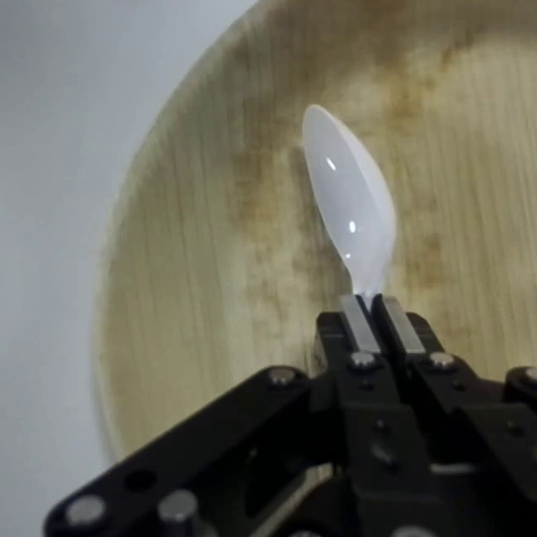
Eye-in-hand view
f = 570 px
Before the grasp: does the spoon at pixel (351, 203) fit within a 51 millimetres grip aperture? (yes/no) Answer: yes
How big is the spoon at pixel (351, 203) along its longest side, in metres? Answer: close to 0.057 metres
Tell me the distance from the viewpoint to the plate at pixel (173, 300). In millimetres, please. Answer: The plate at pixel (173, 300) sits about 192 millimetres away.
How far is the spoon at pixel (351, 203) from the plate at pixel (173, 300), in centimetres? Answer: approx 6.7 centimetres
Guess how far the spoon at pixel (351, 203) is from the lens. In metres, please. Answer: Depth: 0.172 metres.
